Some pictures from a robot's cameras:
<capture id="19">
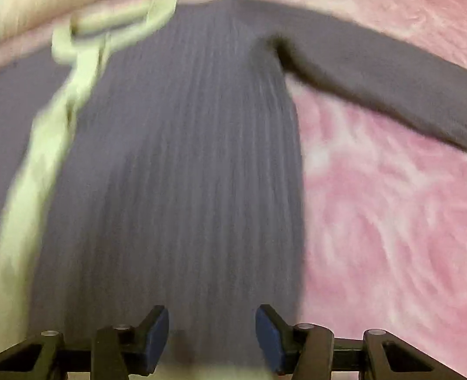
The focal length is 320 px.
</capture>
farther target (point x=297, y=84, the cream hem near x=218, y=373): Point x=297, y=84.
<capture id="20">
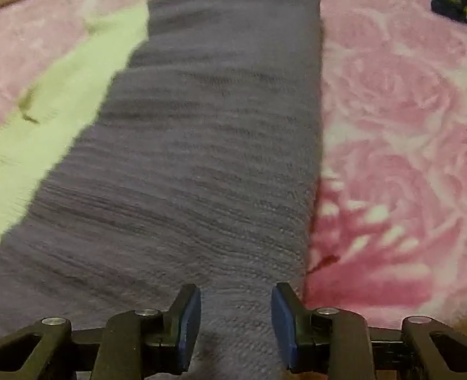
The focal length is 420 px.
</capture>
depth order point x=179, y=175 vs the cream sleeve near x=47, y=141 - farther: The cream sleeve near x=47, y=141.
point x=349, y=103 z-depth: 34.1 cm.
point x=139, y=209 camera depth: 22.9 cm.
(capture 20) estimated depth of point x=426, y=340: 7.9 cm.
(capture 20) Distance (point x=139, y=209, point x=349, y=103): 20.7 cm.
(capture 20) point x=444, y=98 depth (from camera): 34.2 cm.
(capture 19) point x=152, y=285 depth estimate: 18.7 cm.
